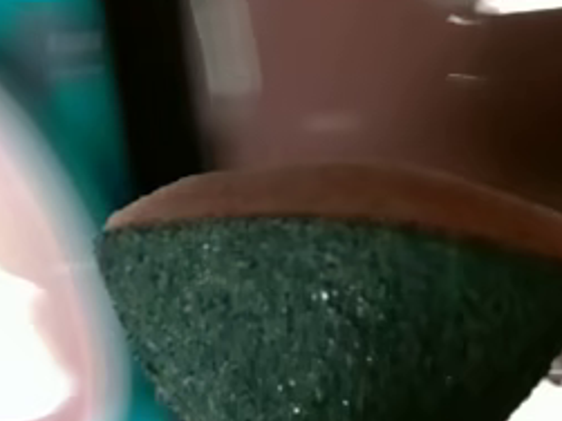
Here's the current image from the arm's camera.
Query: Find the distance between the surface at (x=278, y=341) and the camera. (Unit: centimetres) Answer in a sentence.
Result: Along the camera's viewing axis, the surface at (x=278, y=341) is 7.2 cm out.
Query: Along the camera's viewing axis, how much farther is the surface at (x=48, y=298) than the surface at (x=531, y=189) in centimetres? Answer in a sentence.
Result: Depth-wise, the surface at (x=48, y=298) exceeds the surface at (x=531, y=189) by 8.8 cm.
Query: Find the distance between the surface at (x=209, y=258) and the camera. (Unit: centimetres) Answer in a sentence.
Result: The distance from the camera to the surface at (x=209, y=258) is 7.4 cm.
Query: How far is the surface at (x=146, y=5) from me, looking through this camera in centimetres? Answer in a sentence.
Result: The camera's distance to the surface at (x=146, y=5) comes out to 19.3 cm.
Query: How far is the surface at (x=155, y=303) from where the picture was taken in centimetres? Answer in a sentence.
Result: The z-distance from the camera to the surface at (x=155, y=303) is 7.7 cm.
Query: Is the separation between the surface at (x=303, y=242) and the camera under 20 cm? Yes or no?
Result: Yes.
